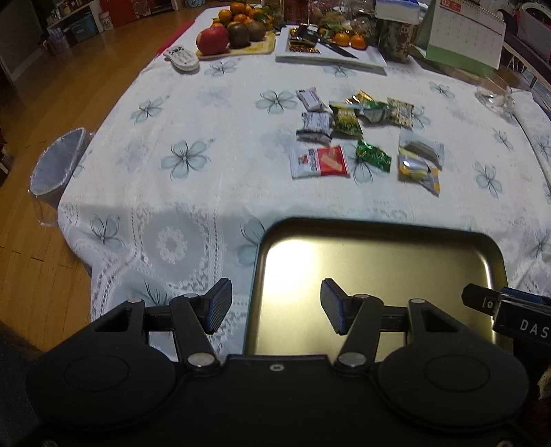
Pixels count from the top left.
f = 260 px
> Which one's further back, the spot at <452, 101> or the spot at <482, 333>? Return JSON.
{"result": "spot at <452, 101>"}
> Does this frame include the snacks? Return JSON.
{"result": true}
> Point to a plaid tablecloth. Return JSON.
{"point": null}
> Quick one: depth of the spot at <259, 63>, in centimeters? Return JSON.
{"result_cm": 47.6}
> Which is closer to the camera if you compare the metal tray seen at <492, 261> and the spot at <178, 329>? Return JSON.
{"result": "spot at <178, 329>"}
